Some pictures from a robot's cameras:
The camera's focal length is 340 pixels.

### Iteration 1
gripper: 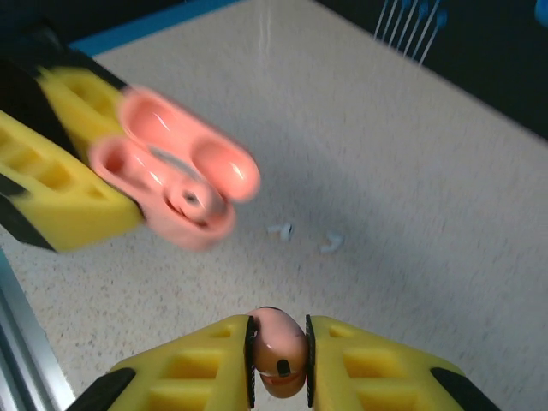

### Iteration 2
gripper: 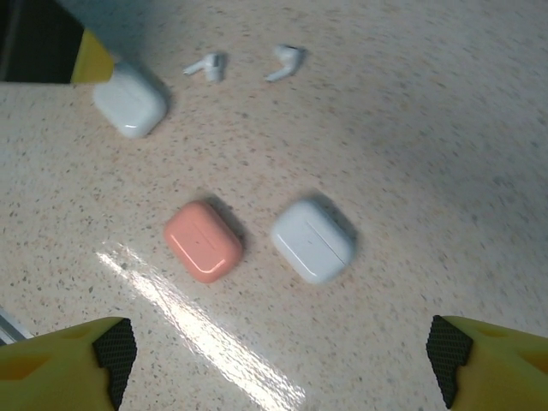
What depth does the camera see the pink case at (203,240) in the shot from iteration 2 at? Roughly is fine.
about 25cm
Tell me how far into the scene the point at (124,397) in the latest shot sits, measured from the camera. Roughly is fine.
about 27cm
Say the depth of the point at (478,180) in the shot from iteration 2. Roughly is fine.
about 24cm
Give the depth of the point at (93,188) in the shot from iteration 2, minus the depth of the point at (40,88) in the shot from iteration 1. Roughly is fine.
15cm
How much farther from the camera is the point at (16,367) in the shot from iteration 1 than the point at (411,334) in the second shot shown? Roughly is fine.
8cm
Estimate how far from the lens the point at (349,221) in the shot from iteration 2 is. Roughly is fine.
about 25cm
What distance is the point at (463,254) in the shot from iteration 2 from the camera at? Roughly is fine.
about 24cm
